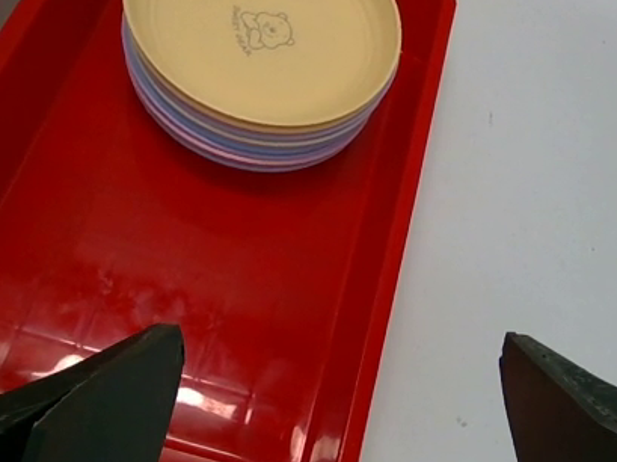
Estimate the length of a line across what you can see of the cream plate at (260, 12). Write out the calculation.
Actual span: about 19.6 cm
Opposite edges: (127, 17), (399, 17)
Span in pixels = 399 - 127 = 272 px
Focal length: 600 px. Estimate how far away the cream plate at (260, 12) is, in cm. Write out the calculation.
Depth = focal length * actual span / span in pixels = 600 * 19.6 / 272 = 43.2 cm
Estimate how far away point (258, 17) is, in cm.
44.1
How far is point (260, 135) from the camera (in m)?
0.404
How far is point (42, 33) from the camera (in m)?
0.397
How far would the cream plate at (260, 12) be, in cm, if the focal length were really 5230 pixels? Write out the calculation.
Depth = focal length * actual span / span in pixels = 5230 * 19.6 / 272 = 376.9 cm
